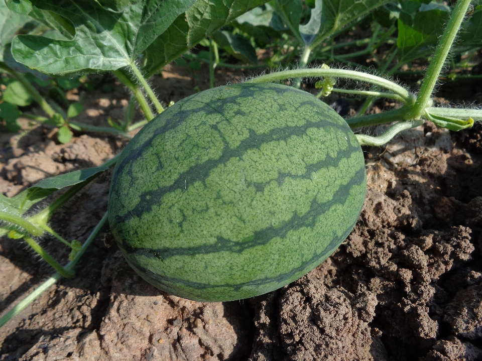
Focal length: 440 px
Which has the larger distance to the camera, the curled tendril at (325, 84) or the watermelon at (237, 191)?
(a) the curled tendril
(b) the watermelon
a
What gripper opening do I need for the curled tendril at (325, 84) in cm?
1.2 cm
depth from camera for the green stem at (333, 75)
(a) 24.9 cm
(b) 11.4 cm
a
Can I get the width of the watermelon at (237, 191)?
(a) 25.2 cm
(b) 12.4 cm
b
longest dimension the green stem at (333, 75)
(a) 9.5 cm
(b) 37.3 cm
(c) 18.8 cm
a
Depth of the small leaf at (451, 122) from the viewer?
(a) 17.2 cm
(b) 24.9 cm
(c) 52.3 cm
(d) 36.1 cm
b
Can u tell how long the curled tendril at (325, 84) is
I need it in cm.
1.9 cm
